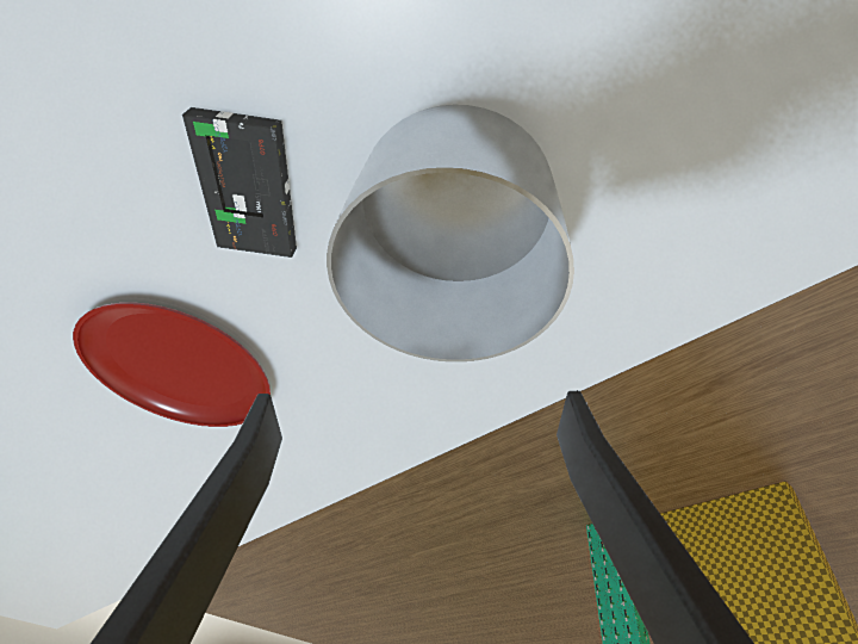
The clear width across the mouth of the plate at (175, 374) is 15.0 cm.
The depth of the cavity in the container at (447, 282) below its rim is 6.4 cm.
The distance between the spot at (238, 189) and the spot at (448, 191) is 11.9 cm.
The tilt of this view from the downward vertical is 45 deg.
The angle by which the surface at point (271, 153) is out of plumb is 89 deg.
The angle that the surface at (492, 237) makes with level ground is 0 deg.
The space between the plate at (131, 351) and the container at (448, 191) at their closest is 14.5 cm.
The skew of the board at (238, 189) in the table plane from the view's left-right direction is 84 deg.
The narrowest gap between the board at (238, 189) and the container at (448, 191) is 4.1 cm.
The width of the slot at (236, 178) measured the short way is 2.4 cm.
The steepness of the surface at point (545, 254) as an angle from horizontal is 88 deg.
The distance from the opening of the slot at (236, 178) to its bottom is 0.4 cm.
